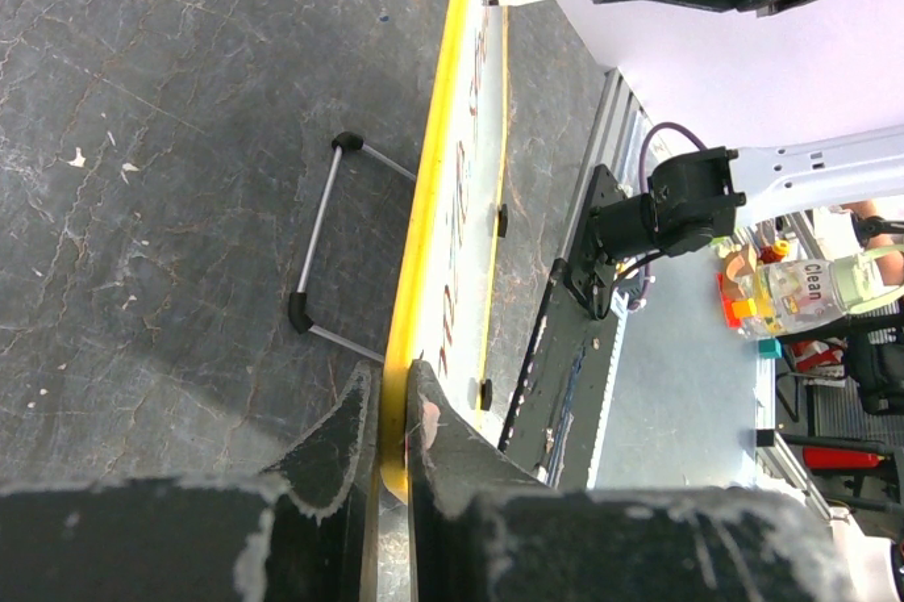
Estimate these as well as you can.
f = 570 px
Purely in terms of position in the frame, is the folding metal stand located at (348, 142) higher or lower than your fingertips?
higher

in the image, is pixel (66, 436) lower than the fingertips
yes

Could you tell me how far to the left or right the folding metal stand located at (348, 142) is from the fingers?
0.035 m left

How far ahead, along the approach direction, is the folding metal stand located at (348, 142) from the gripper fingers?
0.269 m

